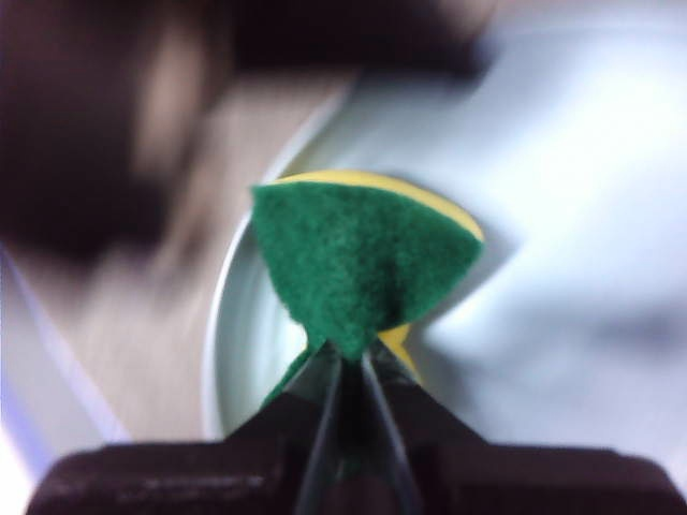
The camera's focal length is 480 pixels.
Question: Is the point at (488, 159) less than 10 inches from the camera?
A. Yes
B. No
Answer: A. Yes

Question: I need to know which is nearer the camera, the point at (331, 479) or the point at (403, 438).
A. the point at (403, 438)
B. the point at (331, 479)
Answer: A. the point at (403, 438)

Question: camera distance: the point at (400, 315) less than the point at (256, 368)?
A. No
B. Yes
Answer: B. Yes

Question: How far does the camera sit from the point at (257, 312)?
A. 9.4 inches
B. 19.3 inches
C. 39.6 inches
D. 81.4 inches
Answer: A. 9.4 inches

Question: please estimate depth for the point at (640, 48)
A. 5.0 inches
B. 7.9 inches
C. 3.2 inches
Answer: B. 7.9 inches

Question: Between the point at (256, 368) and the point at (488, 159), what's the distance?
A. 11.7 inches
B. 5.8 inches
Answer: B. 5.8 inches

